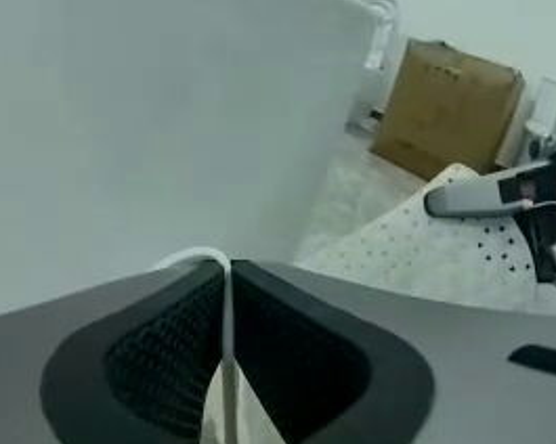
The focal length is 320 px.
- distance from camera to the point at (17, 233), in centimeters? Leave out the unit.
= 23.8
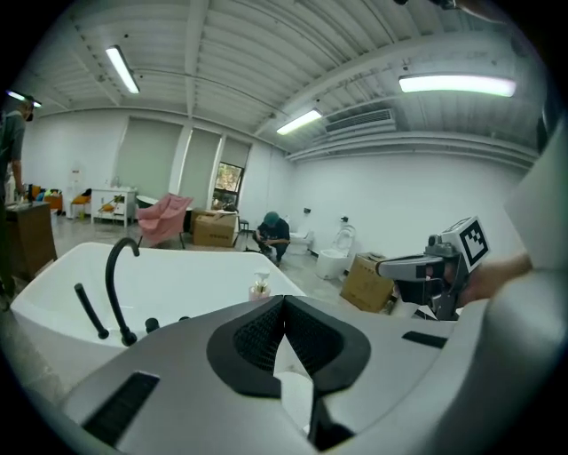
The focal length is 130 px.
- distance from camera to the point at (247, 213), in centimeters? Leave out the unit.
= 391.0
